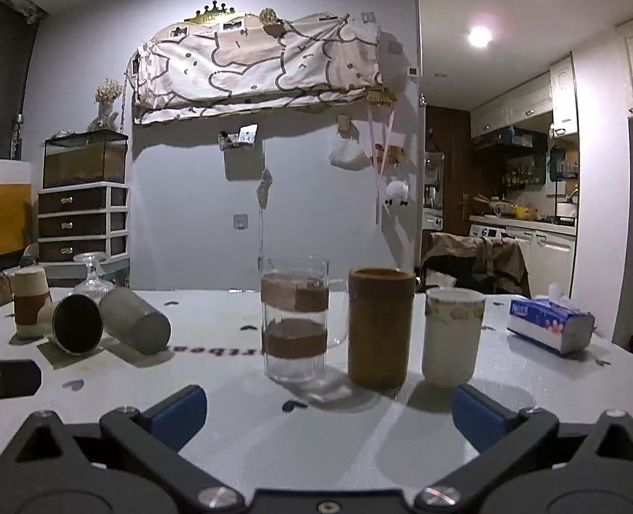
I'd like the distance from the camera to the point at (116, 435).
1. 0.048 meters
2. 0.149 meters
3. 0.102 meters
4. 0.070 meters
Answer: 4.
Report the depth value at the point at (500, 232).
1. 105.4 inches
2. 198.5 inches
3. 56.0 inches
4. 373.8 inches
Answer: 1.
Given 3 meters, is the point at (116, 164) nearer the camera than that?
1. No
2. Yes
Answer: 2.
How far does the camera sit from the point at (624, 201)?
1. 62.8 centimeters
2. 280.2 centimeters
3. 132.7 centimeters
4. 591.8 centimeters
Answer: 3.
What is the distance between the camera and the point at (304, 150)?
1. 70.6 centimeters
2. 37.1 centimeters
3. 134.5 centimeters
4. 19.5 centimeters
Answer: 3.
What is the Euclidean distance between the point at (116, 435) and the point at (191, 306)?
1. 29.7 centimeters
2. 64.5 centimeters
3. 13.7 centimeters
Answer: 2.
